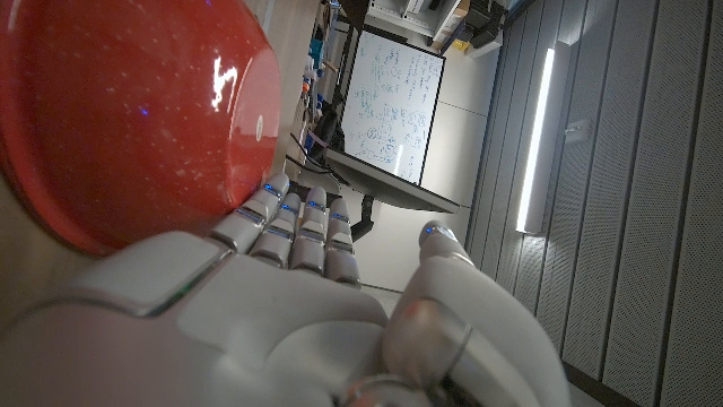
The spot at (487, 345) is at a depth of 0.04 m.
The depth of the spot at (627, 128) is 1.28 m.
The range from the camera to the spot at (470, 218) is 2.40 m.
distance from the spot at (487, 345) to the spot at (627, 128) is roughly 1.88 m
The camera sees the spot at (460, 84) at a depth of 2.39 m.
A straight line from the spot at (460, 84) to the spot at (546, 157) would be 1.10 m long.
